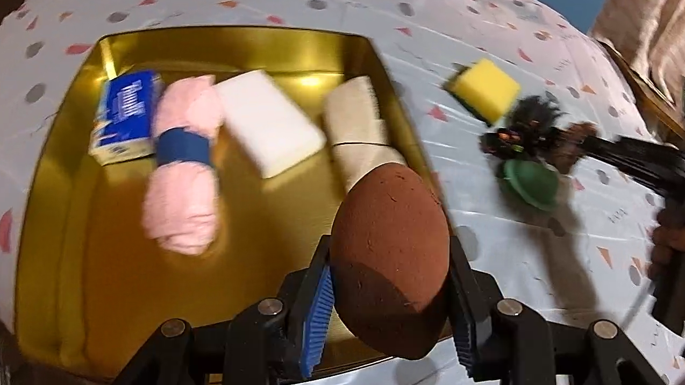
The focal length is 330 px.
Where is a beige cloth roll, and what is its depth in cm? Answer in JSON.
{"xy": [358, 130], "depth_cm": 26.7}
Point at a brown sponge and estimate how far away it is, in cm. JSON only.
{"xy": [393, 259], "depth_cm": 9.3}
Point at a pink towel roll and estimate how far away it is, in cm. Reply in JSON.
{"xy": [186, 173], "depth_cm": 17.5}
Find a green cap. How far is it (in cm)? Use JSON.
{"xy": [530, 181], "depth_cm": 31.5}
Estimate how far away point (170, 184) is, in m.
0.167
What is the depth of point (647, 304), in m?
0.305
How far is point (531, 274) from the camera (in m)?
0.270
